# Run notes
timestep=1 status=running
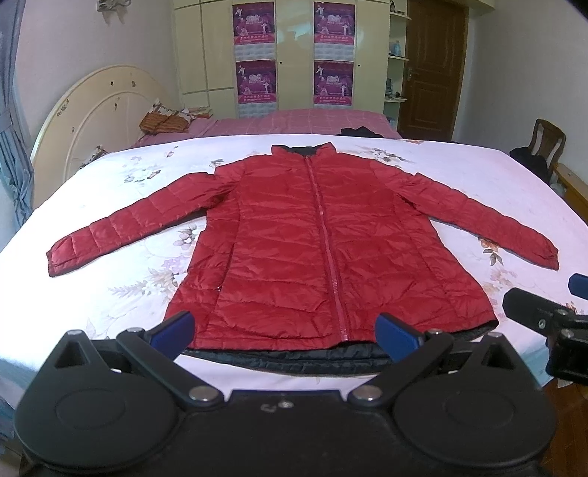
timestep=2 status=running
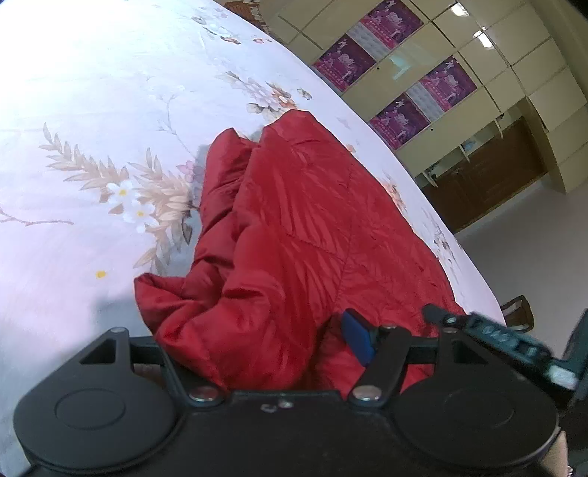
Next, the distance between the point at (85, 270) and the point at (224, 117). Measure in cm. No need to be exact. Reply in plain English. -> I'd say 21 centimeters.
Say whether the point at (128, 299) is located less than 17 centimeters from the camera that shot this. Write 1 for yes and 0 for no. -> 1
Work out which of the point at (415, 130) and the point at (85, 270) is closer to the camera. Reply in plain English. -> The closer one is the point at (85, 270).
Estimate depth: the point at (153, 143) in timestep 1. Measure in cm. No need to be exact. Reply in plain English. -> About 160 centimeters from the camera.
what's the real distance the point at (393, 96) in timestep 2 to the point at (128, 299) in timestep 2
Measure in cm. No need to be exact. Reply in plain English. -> I'd say 255 centimeters.
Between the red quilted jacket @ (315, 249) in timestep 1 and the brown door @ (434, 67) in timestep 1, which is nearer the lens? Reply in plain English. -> The red quilted jacket is in front.
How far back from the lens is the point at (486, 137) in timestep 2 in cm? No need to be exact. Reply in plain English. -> I'd say 238 centimeters.
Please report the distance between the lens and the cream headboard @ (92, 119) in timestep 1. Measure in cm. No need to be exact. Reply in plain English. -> 110 centimeters from the camera.
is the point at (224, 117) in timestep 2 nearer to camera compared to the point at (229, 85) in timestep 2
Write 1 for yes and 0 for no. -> 1
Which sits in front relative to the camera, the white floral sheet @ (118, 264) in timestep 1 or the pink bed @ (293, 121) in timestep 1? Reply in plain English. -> Going with the white floral sheet.
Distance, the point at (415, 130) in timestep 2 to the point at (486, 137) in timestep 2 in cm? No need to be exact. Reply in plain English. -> 104 centimeters or so.
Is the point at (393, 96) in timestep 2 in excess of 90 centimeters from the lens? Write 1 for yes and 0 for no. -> 1
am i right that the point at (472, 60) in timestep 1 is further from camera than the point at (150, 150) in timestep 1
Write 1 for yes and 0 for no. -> 1
